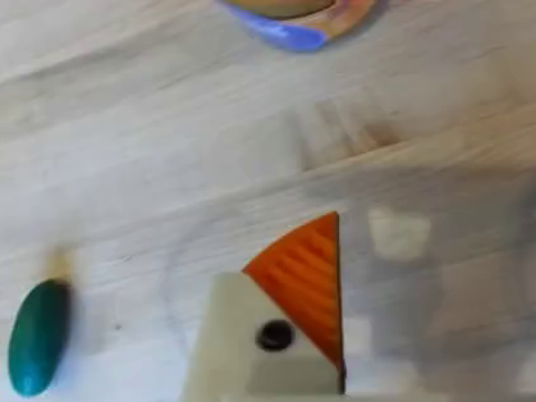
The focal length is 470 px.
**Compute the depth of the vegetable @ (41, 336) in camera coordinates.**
About 344 millimeters.

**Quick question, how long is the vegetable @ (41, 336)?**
About 113 millimeters.

